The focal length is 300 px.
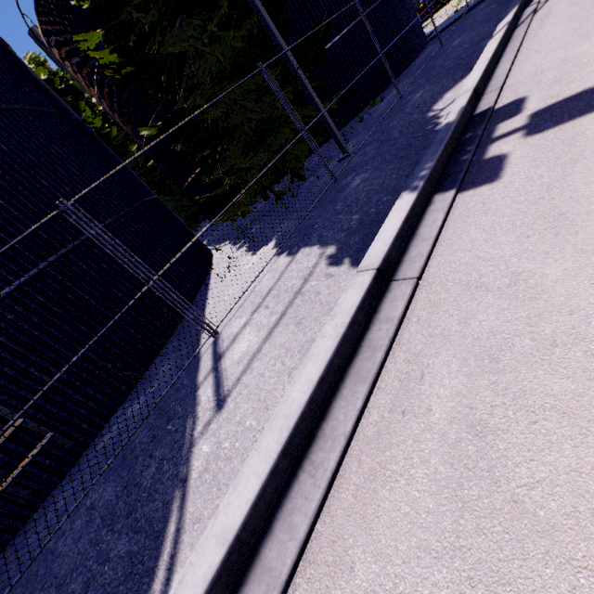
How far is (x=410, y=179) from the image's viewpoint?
4598 millimetres

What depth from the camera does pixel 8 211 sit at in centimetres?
589

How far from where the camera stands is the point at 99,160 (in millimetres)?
8820

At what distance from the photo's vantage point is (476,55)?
8805 mm

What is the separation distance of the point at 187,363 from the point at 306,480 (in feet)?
11.8

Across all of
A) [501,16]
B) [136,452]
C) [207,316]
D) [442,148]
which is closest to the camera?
[136,452]

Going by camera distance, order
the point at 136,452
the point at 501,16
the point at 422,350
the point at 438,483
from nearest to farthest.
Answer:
the point at 438,483 < the point at 422,350 < the point at 136,452 < the point at 501,16

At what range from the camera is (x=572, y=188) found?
2.82 metres

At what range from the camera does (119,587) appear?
3.01 meters

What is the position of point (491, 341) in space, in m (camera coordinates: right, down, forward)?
(1.49, 0.34, 2.27)

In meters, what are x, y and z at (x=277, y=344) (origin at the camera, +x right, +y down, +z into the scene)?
(-0.28, 0.71, 4.43)

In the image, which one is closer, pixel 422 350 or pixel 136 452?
pixel 422 350

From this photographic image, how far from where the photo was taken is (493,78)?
6082 millimetres

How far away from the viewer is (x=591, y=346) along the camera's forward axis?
6.04 feet

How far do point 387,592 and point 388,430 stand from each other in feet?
3.00

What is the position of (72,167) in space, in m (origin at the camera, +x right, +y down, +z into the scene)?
(-5.73, -3.31, 7.59)

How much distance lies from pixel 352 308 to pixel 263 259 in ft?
14.6

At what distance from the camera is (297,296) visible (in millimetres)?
5047

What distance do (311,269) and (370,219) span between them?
1476 mm

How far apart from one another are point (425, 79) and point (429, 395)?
1170 centimetres

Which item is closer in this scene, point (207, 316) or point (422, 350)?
point (422, 350)

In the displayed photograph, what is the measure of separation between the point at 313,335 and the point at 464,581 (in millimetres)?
2898

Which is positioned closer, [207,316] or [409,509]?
[409,509]
